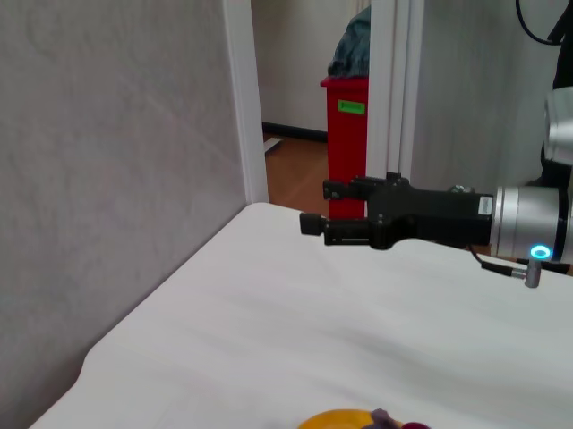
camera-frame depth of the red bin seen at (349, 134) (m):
1.819
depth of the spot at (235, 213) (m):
0.971
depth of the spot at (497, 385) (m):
0.625
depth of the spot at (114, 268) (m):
0.714
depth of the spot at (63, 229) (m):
0.627
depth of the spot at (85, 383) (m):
0.656
